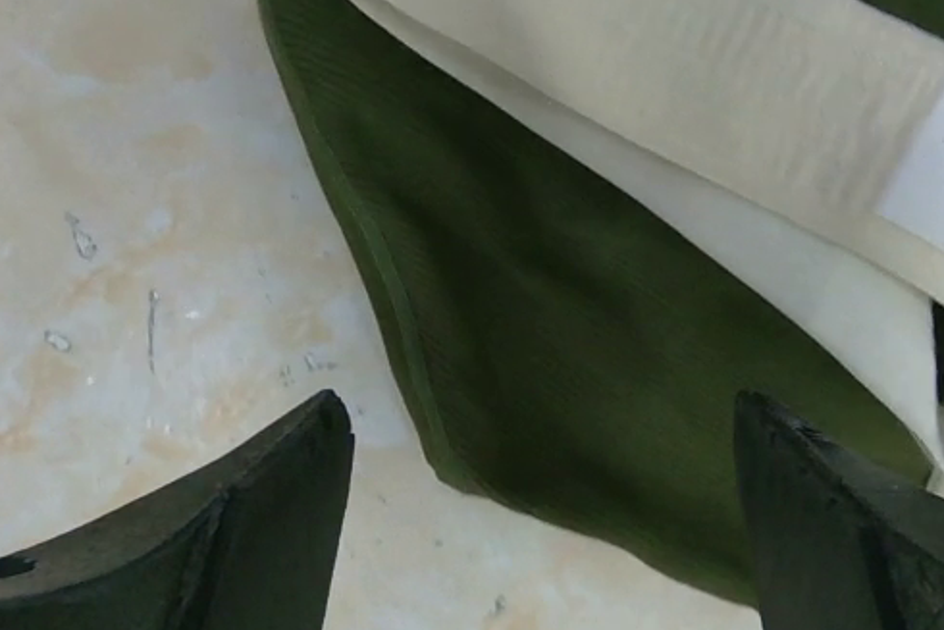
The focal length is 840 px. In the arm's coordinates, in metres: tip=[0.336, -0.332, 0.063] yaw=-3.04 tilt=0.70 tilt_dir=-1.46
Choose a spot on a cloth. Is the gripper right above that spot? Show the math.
Cloth: pixel (576, 332)
Going straight down, the gripper lands at: (541, 365)
Offset right in the picture: about 0.008 m
Offset up in the picture: about 0.008 m
Picture right, in the arm's axes = (cos(yaw), sin(yaw)) = (cos(-3.04), sin(-3.04)) = (-0.995, -0.101)
Picture up, in the arm's axes = (-sin(yaw), cos(yaw)) = (0.101, -0.995)
Move = offset right * picture right + offset up * picture up = 0.008 * (-0.995, -0.101) + 0.008 * (0.101, -0.995) = (-0.007, -0.009) m
Goal = tip + move = (0.336, -0.332) + (-0.007, -0.009) = (0.329, -0.341) m
Distance to move = sqrt((-0.007)^2 + (-0.009)^2) = 0.011 m
Lined up (within 0.02 m)? 0.011 < 0.02, so yes
